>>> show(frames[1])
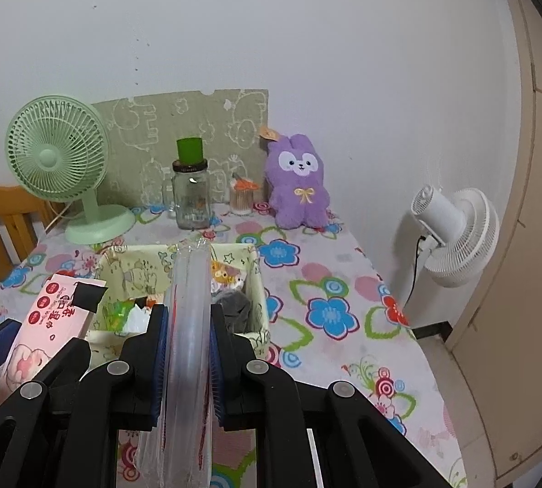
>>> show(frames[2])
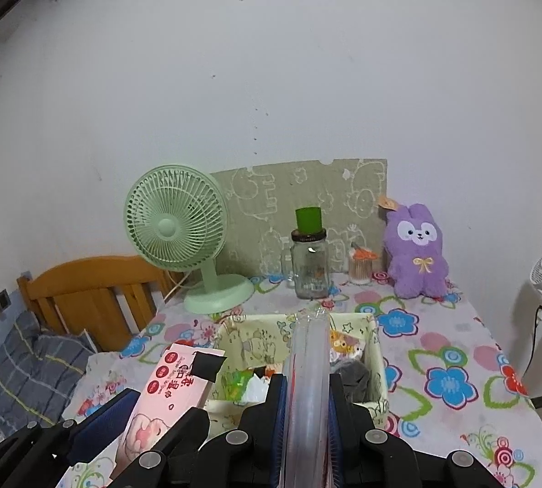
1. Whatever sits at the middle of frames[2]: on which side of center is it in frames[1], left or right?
left
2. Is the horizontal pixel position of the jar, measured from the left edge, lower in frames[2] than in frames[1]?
no
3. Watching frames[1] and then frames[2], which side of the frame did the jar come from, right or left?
left
